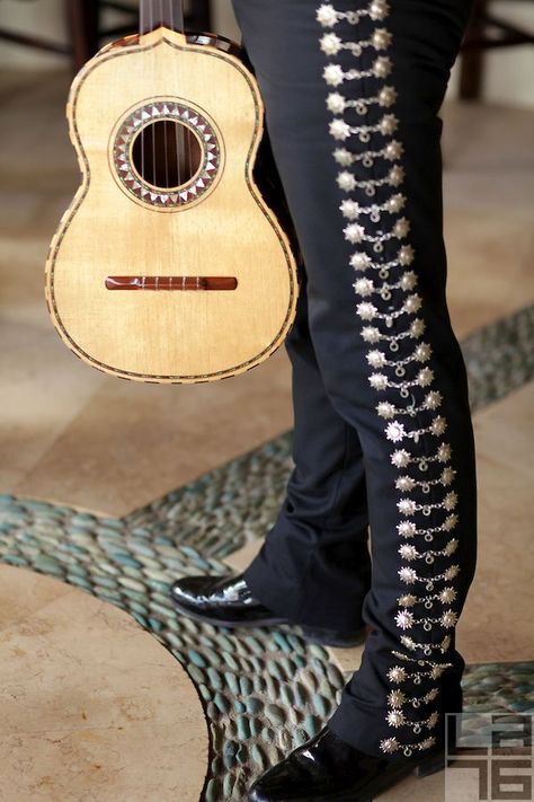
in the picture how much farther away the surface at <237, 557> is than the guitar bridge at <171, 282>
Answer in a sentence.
The gap is 0.41 meters.
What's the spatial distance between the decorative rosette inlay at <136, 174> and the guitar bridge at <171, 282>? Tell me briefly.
Around 0.13 meters, point to point.
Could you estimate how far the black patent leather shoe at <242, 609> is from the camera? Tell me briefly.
Estimated at 2.21 meters.
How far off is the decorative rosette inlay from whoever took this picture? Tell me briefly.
Roughly 1.94 meters.
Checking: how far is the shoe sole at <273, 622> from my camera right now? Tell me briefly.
2.21 meters, roughly.
